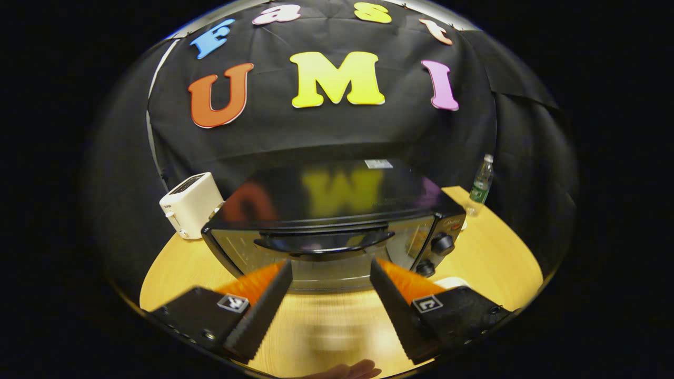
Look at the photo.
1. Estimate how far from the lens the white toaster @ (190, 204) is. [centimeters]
31 cm
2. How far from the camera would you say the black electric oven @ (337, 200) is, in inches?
7 in
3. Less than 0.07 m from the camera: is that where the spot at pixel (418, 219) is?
no
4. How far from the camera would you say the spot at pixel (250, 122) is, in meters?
0.49 m
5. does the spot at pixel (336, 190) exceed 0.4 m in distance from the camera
no
